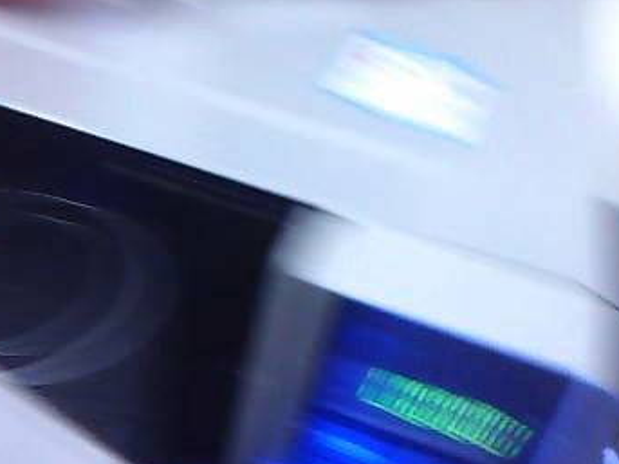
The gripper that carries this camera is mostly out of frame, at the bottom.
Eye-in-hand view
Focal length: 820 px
[INFO] the blue-edged sticker located at (414, 85) left or right of hand: right
[INFO] fingertip plane to the blue-edged sticker located at (414, 85): 22.0 centimeters
